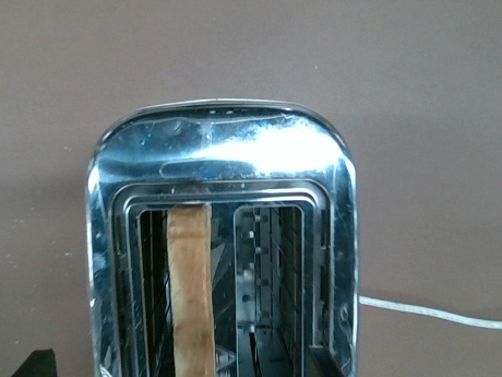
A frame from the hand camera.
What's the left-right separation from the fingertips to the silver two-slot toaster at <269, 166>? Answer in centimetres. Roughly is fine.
Around 4 cm right.

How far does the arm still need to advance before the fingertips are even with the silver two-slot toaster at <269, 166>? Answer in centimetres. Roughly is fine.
That'd be 7 cm.

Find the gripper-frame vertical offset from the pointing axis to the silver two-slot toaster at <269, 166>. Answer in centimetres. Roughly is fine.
Shift 7 cm up.

